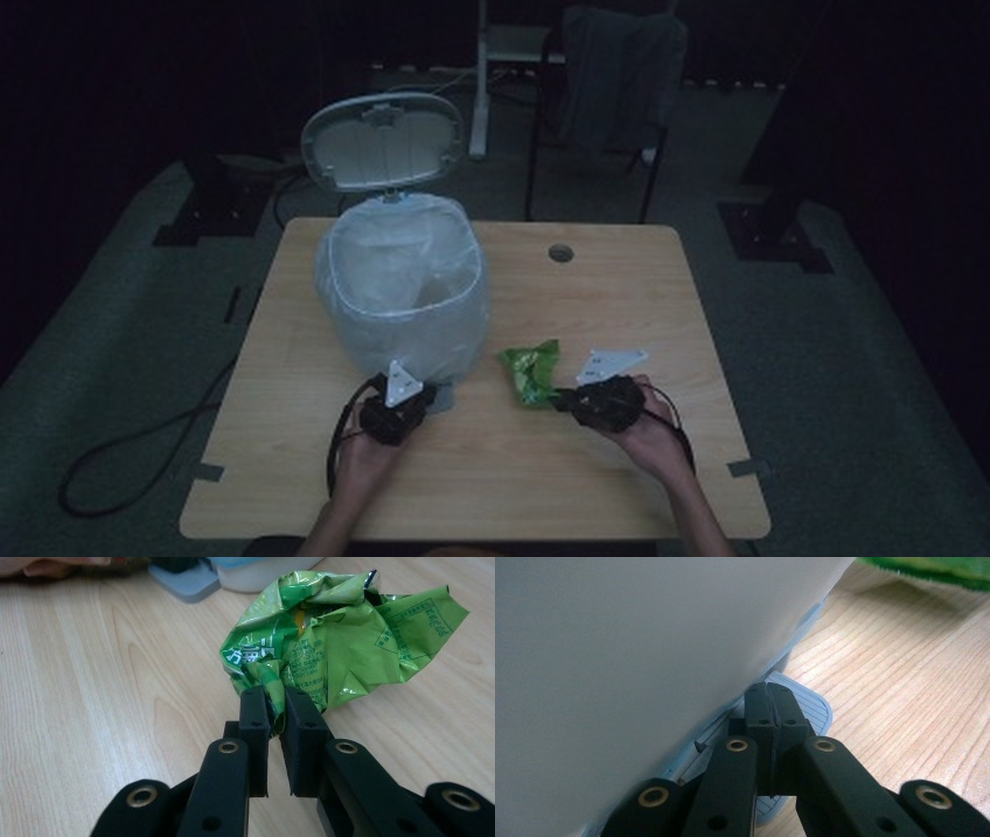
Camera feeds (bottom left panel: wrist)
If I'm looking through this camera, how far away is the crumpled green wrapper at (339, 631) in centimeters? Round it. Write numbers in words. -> Twelve centimetres
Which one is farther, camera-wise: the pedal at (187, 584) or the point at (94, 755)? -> The pedal at (187, 584)
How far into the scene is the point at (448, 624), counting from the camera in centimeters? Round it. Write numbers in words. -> Eleven centimetres
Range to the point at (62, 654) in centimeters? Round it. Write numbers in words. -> Twenty centimetres
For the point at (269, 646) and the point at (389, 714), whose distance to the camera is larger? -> The point at (389, 714)
